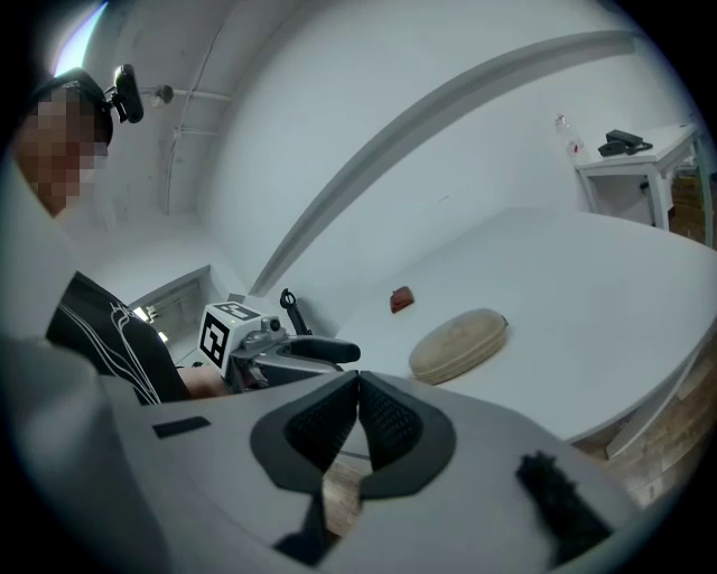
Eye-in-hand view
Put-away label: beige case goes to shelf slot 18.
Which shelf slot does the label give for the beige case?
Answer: The label gives shelf slot 18.
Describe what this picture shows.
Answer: A wide-angle view from a gripper shows a white table with a beige oval case and a small reddish-brown object on it, with a person and another gripper on the left and a smaller white table holding a bottle in the background.
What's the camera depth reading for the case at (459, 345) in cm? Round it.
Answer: Approx. 20 cm
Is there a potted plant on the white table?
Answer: No, there is no potted plant on the table.
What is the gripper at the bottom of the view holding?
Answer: Nothing.
